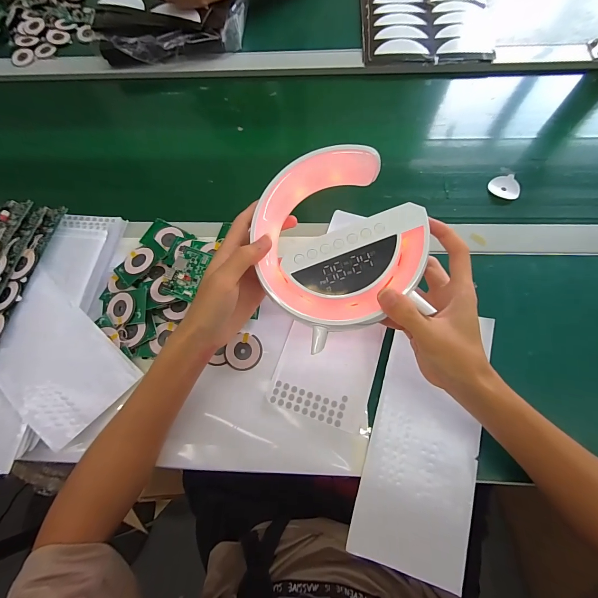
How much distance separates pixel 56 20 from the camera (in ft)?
1.841

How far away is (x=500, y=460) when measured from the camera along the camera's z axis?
28.7 cm

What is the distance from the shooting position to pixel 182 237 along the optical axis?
39.2cm

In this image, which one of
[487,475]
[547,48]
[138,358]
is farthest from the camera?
[547,48]

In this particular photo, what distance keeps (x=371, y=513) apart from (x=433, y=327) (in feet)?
0.623

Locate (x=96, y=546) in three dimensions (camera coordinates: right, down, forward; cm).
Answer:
(-17.2, 20.9, 26.0)

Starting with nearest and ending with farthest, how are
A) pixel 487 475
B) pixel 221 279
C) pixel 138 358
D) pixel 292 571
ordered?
pixel 221 279, pixel 487 475, pixel 138 358, pixel 292 571

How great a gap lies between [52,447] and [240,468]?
18.2 cm

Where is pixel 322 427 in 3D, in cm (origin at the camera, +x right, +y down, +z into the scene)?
(2.4, 13.0, 31.0)

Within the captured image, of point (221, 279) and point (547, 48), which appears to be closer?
point (221, 279)

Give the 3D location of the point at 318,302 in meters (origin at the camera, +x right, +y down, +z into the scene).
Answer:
(0.017, 0.003, 0.273)

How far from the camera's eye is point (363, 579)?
1.248 ft

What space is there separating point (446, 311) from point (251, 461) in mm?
229

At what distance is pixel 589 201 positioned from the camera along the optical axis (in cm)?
40.4

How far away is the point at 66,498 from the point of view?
10.34 inches

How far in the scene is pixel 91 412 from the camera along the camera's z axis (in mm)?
313

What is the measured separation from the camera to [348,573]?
387 millimetres

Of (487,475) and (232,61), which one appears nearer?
(487,475)

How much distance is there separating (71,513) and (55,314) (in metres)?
0.195

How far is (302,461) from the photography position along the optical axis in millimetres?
300

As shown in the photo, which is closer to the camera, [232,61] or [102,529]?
[102,529]

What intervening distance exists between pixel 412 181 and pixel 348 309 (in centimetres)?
26.3

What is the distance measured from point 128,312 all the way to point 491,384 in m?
0.365
